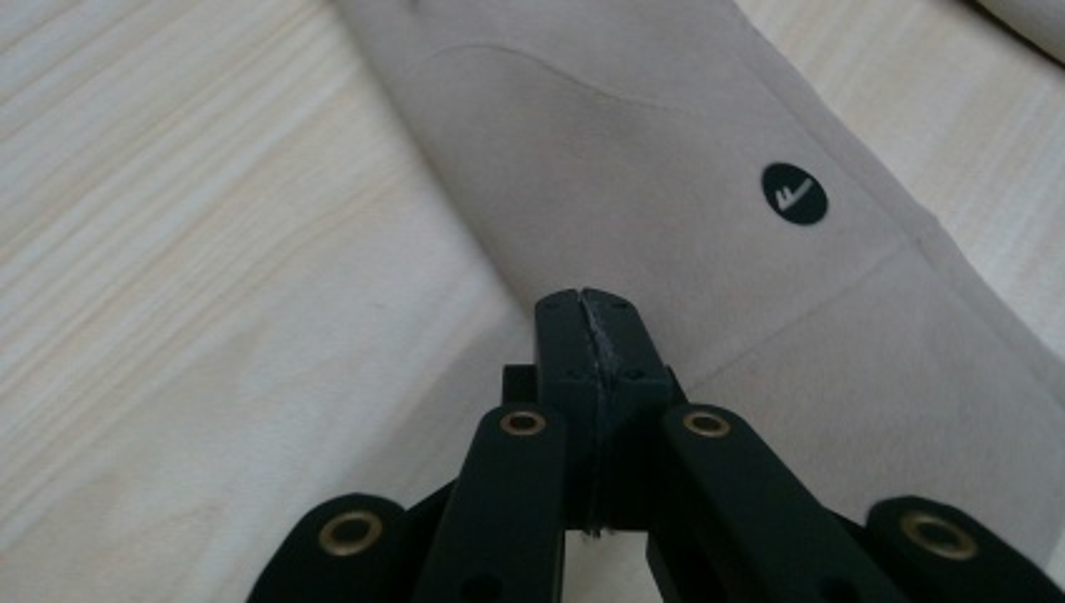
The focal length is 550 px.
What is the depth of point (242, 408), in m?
0.119
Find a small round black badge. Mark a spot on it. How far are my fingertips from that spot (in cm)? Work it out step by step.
Where the fingertips would meet: at (579, 338), depth: about 11.4 cm
Small round black badge: at (797, 197), depth: about 11.1 cm
Forward = object depth - fingertip depth = 11.1 - 11.4 = -0.3 cm
Right of the fingertips: about 4.5 cm
Down from the fingertips: about -2.9 cm
Straight-line distance = sqrt(forward^2 + right^2 + down^2) = sqrt((-0.3)^2 + 4.5^2 + (-2.9)^2) = 5.4 cm
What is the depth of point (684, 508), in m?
0.065
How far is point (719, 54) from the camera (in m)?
0.130
